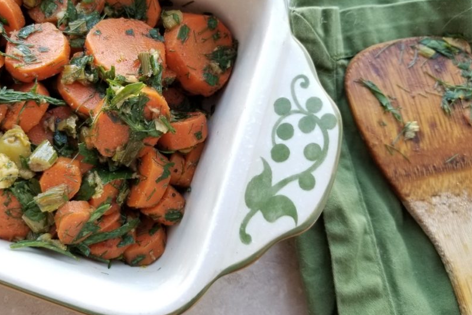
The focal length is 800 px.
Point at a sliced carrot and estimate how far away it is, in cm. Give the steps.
Pixel: (121, 45)
Endpoints: (85, 42), (165, 48)
Span in the image = √((165 - 85)² + (48 - 42)²) = 80 px
Physical span ≈ 3.4 cm
Distance = focal length × physical span / span in the image = 800 × 3.4 / 80 = 34.0 cm
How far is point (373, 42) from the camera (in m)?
0.40
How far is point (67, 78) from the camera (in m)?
0.33
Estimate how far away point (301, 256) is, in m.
0.38
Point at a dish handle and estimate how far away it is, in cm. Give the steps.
Pixel: (287, 160)
Endpoints: (253, 260), (307, 53)
Span in the image = √((307 - 253)² + (260 - 53)²) = 214 px
Physical span ≈ 8.4 cm
Distance = focal length × physical span / span in the image = 800 × 8.4 / 214 = 31.4 cm
